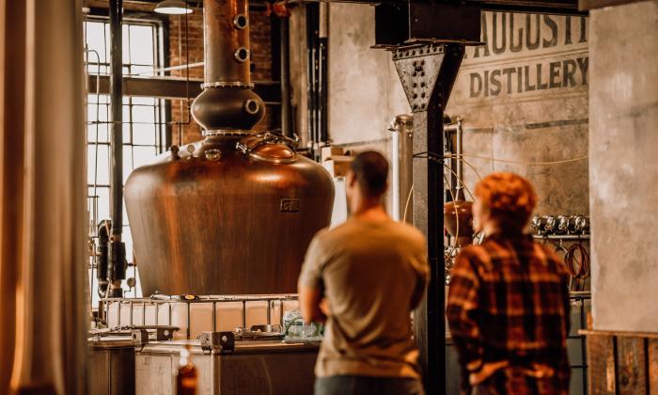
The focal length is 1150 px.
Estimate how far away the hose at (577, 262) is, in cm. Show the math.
Edges: (577, 241), (577, 278)
True span ≈ 38.2 cm
Apparent span = 278 − 241 = 37 px
Depth = focal length × true span / apparent span = 1150 × 38.2 / 37 = 1187.3 cm
